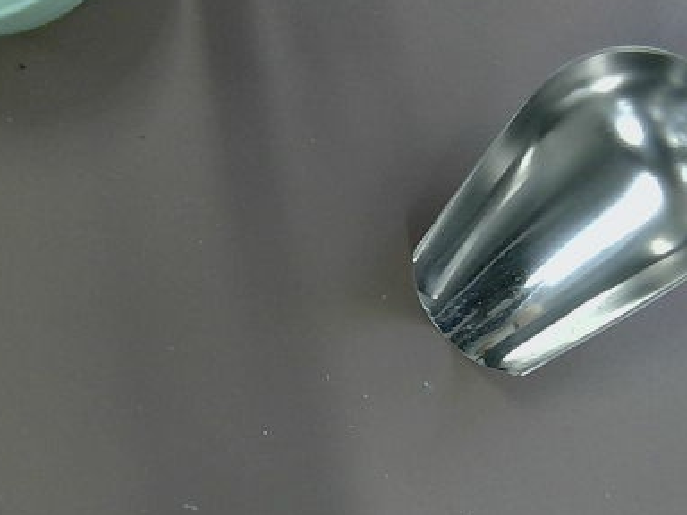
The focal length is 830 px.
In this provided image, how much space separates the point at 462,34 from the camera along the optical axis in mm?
374

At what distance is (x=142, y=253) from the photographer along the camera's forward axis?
38.1cm

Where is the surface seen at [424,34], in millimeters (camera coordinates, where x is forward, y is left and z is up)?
(376, -37, 100)

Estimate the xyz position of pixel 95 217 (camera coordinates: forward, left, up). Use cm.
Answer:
(38.6, 11.2, 1.8)

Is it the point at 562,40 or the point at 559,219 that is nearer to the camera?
the point at 559,219

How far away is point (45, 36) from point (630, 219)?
0.901 ft

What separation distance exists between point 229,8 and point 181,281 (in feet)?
0.414

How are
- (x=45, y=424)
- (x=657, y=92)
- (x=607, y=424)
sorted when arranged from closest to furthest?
(x=657, y=92), (x=607, y=424), (x=45, y=424)

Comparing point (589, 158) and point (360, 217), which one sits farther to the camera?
point (360, 217)

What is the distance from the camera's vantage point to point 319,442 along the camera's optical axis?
0.364 m

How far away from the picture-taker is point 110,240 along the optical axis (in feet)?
1.259

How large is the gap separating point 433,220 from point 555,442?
111 millimetres

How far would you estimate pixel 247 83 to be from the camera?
1.257 ft

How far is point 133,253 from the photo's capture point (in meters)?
0.382

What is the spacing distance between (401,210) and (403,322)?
0.050 meters

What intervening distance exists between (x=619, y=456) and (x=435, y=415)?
3.23 inches

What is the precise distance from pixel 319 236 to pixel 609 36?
157 mm

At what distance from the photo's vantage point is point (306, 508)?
0.362m

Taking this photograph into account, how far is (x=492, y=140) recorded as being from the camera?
0.368m

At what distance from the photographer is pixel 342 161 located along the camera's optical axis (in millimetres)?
375

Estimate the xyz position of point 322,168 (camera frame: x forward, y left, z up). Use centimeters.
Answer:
(37.5, 0.9, 4.0)

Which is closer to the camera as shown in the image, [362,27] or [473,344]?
[473,344]

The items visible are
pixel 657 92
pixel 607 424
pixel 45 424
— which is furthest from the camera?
pixel 45 424
